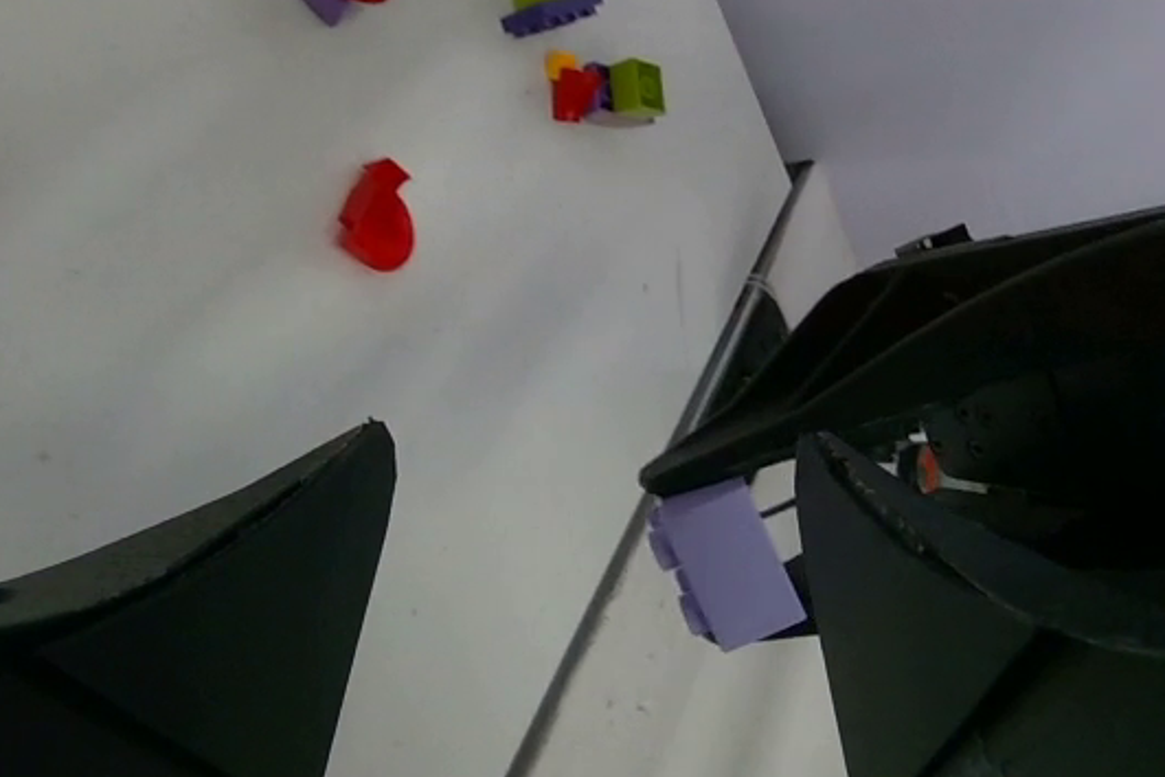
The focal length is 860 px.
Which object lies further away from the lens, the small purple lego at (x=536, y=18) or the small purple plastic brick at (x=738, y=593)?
The small purple lego.
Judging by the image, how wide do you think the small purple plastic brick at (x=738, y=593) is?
2.1 centimeters.
